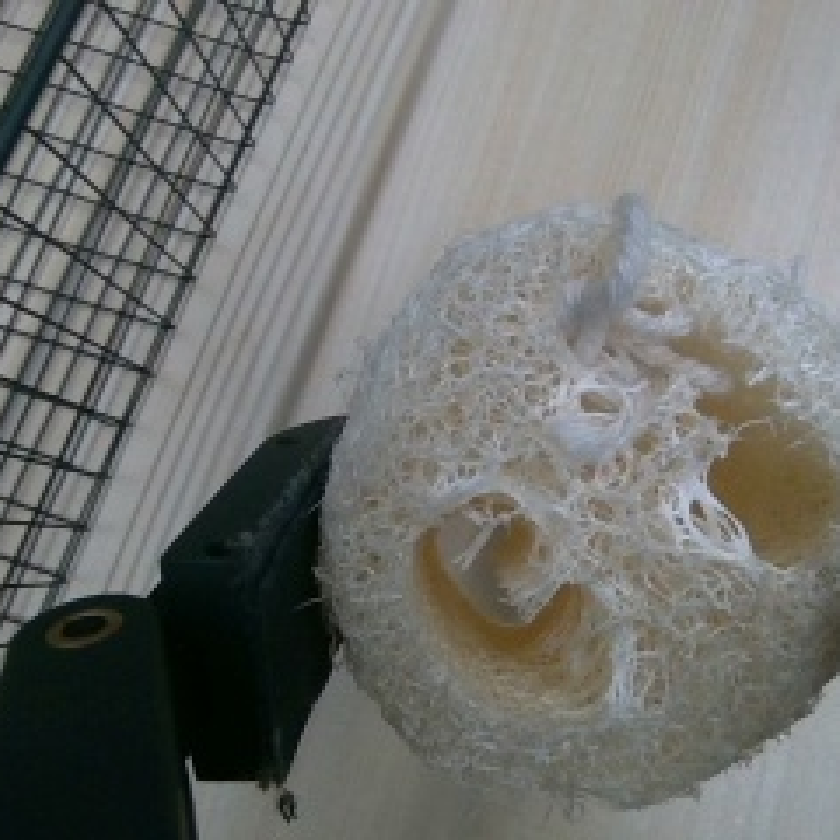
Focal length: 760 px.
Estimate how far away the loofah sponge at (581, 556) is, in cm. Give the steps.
True size ≈ 5.8 cm
Opposite edges: (473, 779), (728, 257)
Size in the image = √((728 - 473)² + (779 - 257)²) = 581 px
Depth = focal length · true size / size in the image = 760 · 5.8 / 581 = 7.6 cm
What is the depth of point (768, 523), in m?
0.08
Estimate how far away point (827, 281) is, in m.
0.20
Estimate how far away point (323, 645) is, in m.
0.08
